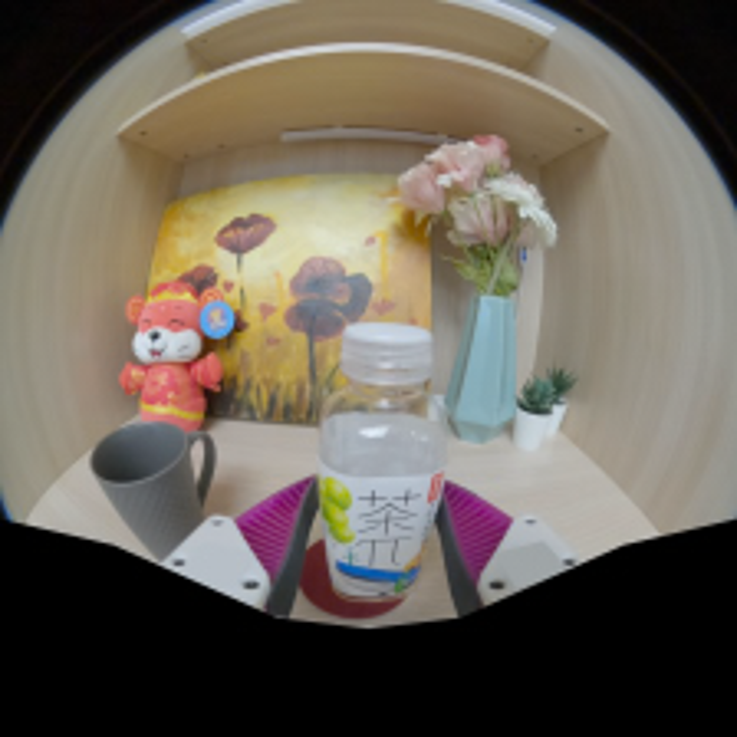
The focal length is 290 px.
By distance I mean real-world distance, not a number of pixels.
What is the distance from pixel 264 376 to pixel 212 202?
0.331 m

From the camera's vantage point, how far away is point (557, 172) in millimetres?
340

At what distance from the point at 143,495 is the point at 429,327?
38.2 cm

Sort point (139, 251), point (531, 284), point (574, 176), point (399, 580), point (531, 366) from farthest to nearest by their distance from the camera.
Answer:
point (531, 366), point (531, 284), point (139, 251), point (574, 176), point (399, 580)

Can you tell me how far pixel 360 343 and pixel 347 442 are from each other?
0.131 feet

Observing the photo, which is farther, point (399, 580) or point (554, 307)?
point (554, 307)

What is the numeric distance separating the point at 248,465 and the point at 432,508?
0.263 metres

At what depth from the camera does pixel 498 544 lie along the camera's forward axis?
84 mm

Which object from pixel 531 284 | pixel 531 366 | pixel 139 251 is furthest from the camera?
pixel 531 366

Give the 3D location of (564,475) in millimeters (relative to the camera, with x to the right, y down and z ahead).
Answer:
(254, 140, 290)

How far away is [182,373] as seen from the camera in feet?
1.097

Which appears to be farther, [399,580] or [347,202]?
[347,202]

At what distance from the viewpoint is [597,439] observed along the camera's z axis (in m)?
0.304

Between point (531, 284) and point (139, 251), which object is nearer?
point (139, 251)

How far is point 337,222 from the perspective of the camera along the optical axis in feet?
1.280

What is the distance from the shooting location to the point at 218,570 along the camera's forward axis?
0.064 metres

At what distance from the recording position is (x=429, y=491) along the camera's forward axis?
0.119 m

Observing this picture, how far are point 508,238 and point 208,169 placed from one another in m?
0.563

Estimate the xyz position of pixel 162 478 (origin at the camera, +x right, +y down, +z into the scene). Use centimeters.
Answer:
(-12.1, 6.5, 12.6)

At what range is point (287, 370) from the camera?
404 mm

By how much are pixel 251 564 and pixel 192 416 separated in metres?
0.339

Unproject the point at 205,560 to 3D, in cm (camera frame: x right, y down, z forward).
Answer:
(-5.5, 6.5, 6.7)

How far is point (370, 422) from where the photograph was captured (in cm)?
11.3
